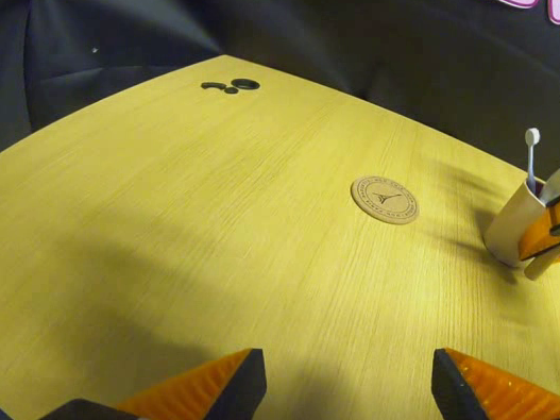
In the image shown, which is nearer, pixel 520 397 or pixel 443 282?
pixel 520 397

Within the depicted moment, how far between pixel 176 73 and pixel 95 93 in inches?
9.31

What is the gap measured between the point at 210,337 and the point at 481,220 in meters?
0.387

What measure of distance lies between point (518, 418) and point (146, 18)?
0.833m

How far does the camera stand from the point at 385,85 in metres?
0.603

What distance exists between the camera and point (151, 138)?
40.6 cm

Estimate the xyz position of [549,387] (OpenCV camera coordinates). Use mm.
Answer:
(250, 205, 210)

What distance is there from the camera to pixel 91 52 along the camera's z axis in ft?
1.928

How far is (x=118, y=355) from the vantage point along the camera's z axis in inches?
7.97

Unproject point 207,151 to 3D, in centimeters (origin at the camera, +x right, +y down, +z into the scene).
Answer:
(-9.1, -8.0, 41.0)

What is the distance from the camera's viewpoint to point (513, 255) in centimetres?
33.6

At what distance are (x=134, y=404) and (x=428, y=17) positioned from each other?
0.655 m

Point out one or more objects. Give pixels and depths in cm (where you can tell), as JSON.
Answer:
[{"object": "round coaster", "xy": [385, 199], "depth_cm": 40.5}, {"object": "white toothbrush", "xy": [531, 143]}, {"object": "yellow table", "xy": [206, 263], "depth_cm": 28.5}, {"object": "pale cup", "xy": [512, 225], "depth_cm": 33.2}]

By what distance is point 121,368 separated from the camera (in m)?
0.195

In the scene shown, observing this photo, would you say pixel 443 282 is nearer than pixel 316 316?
No

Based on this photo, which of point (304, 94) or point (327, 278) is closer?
point (327, 278)

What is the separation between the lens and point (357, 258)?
32.1 cm

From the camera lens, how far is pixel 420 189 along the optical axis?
437mm
